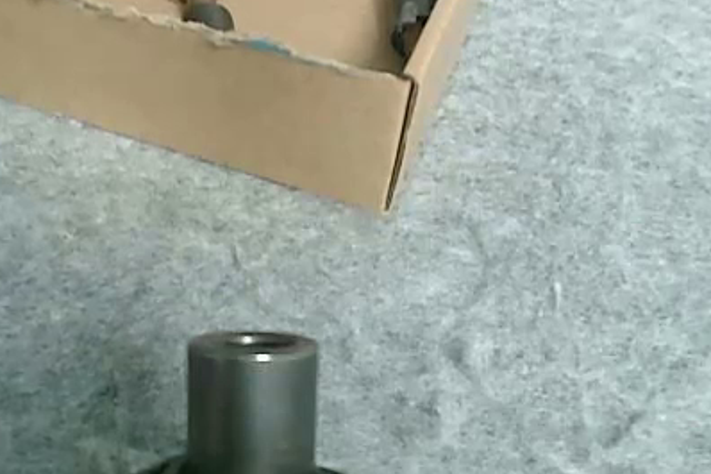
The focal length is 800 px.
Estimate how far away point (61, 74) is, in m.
0.240
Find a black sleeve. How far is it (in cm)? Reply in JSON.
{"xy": [250, 458], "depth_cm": 11.2}
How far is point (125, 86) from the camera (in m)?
0.234
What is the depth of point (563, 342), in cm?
21.6
